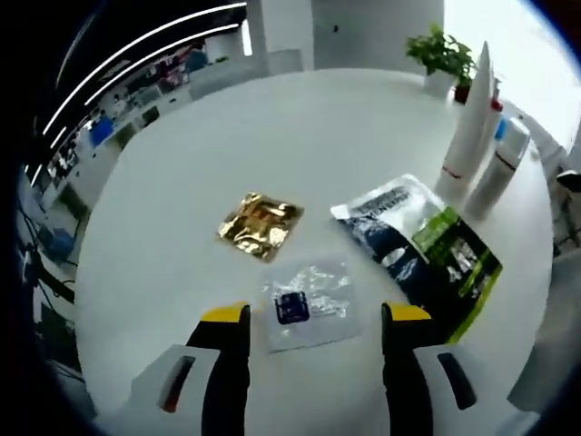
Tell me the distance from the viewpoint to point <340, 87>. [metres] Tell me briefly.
In camera coordinates, point <340, 87> has a depth of 0.476 metres.
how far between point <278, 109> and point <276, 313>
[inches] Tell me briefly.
The estimated distance from point <276, 313> to point <278, 109> is 15.4 inches.
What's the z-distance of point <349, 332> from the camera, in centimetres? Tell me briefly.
The camera sees point <349, 332> at a depth of 11.4 centimetres.
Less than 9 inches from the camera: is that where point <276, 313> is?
Yes
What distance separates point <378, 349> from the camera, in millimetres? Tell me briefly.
Looking through the camera, point <378, 349> is about 104 millimetres away.
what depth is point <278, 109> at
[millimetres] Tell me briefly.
The camera sees point <278, 109> at a depth of 360 millimetres.
